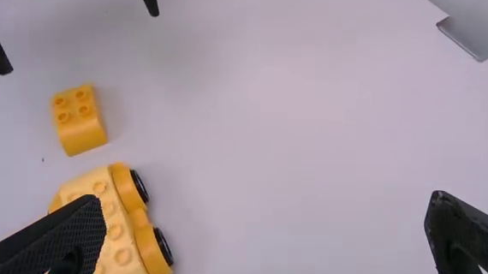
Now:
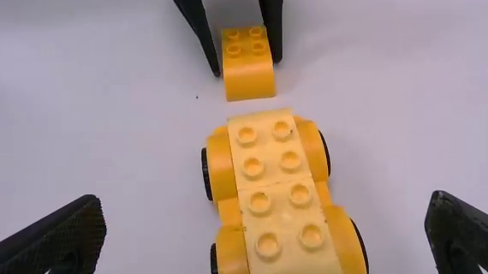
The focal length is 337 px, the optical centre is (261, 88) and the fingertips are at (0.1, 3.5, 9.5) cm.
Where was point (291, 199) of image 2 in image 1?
[110, 236]
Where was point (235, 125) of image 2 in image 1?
[65, 192]
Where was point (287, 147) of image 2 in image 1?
[103, 199]
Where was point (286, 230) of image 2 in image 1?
[107, 257]
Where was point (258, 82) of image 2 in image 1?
[89, 137]
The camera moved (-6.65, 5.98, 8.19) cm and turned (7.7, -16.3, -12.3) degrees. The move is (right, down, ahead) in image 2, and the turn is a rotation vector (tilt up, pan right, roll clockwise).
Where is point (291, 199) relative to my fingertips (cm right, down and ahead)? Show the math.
Same point in image 1: (110, 236)
Lens distortion: small
Corrected for the turn = (110, 236) rotated by (-7.7, 16.3, 12.3) degrees = (178, 251)
Disparity in x = 178 − 291 = -113 px
Pixels from centre = 178 − 261 = -83 px
Depth = (focal length × move right − pixels from centre × move ahead) ÷ disparity = (337 × (-6.65) − (-83) × 8.19) ÷ (-113) = (-2241.05 − (-679.77)) ÷ (-113) = -1561.28 ÷ (-113) = 13.8 cm
Right of the camera = (x − centre x) × depth ÷ focal length = (291 − 261) × 13.8 ÷ 337 = 1.2 cm
Down from the camera = (y − centre y) × depth ÷ focal length = (199 − 88) × 13.8 ÷ 337 = 4.5 cm
From the fingertips = (right, down, depth) − fingertips = (1.2, 4.5, 13.8) − (0.1, 3.5, 9.5) = (1.1, 1.0, 4.3) cm
Would closing now pinch that exact spot? no
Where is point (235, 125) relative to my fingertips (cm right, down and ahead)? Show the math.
Same point in image 1: (65, 192)
Lens distortion: small
Corrected for the turn = (65, 192) rotated by (-7.7, 16.3, 12.3) degrees = (152, 196)
Disparity in x = 152 − 235 = -83 px
Pixels from centre = 152 − 261 = -109 px
Depth = (focal length × move right − pixels from centre × move ahead) ÷ disparity = (337 × (-6.65) − (-109) × 8.19) ÷ (-83) = (-2241.05 − (-892.71)) ÷ (-83) = -1348.34 ÷ (-83) = 16.2 cm
Right of the camera = (x − centre x) × depth ÷ focal length = (235 − 261) × 16.2 ÷ 337 = -1.2 cm
Down from the camera = (y − centre y) × depth ÷ focal length = (125 − 88) × 16.2 ÷ 337 = 1.8 cm
From the fingertips = (right, down, depth) − fingertips = (-1.2, 1.8, 16.2) − (0.1, 3.5, 9.5) = (-1.3, -1.7, 6.7) cm
Would closing now pinch that exact spot? no
